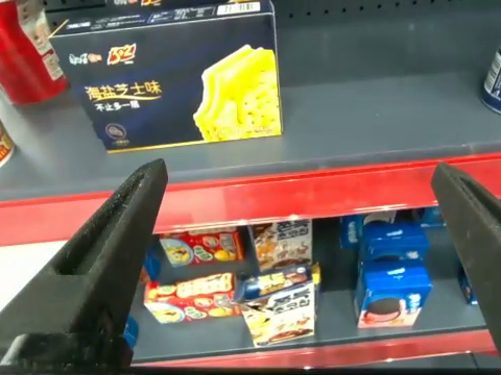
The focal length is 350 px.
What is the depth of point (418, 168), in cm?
27.6
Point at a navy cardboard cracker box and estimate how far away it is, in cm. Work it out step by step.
Location: (179, 78)
Edge pixels: (72, 84), (278, 64)
Span in the image = sqrt((278 - 72)^2 + (84 - 64)^2) = 207 px
Actual span: about 15.8 cm
Depth = focal length * actual span / span in the image = 350 * 15.8 / 207 = 26.7 cm
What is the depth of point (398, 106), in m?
0.324
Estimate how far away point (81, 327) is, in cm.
6.9
